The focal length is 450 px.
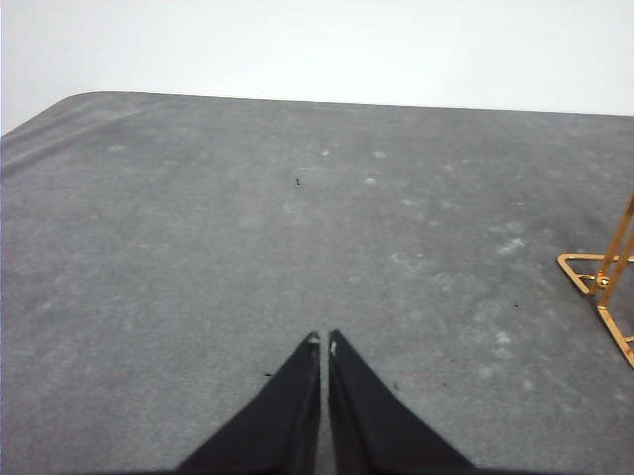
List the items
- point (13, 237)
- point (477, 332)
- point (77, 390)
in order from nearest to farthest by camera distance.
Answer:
point (77, 390) < point (477, 332) < point (13, 237)

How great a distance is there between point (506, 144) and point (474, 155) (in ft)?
0.22

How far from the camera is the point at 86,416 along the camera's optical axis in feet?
0.76

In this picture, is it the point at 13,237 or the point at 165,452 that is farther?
the point at 13,237

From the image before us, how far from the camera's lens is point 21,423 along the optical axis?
0.23 meters

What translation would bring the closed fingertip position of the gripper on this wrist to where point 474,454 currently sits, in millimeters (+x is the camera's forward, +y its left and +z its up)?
(101, -73, -78)

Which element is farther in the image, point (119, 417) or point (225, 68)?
point (225, 68)

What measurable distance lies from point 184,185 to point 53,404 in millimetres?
258

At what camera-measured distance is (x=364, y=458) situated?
0.07 m

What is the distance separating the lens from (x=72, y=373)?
10.03 inches

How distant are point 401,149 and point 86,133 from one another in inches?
15.37

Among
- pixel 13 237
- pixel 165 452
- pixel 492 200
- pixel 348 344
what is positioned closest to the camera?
pixel 348 344

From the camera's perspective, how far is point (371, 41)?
663 mm

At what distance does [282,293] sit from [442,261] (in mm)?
133

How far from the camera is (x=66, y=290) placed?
0.31 meters

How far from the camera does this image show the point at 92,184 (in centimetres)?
44.8

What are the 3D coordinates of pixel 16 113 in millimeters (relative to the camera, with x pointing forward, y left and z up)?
(723, 494, 200)

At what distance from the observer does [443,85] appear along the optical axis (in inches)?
27.51

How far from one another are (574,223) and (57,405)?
43.1 cm

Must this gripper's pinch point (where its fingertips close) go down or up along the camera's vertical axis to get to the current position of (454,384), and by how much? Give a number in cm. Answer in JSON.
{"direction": "down", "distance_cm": 5.5}

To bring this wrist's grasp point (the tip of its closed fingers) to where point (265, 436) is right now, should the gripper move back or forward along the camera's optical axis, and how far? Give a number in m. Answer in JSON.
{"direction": "back", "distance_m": 0.048}

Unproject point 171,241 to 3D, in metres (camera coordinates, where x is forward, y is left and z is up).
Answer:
(0.369, 0.125, -0.003)

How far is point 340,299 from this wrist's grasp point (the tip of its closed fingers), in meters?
0.20

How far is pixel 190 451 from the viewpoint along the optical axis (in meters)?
0.22

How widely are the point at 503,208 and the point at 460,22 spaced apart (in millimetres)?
348

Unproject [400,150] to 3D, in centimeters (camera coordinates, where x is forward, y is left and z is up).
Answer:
(55.6, -9.4, 10.8)

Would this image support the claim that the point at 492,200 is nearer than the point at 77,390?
No
